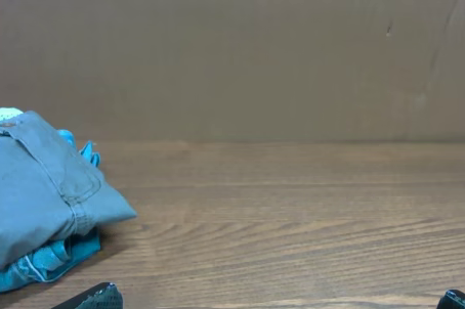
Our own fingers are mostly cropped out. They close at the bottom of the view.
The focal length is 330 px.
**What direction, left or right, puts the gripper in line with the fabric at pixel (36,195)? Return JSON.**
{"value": "left"}

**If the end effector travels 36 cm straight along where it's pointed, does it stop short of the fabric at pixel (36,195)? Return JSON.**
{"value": false}

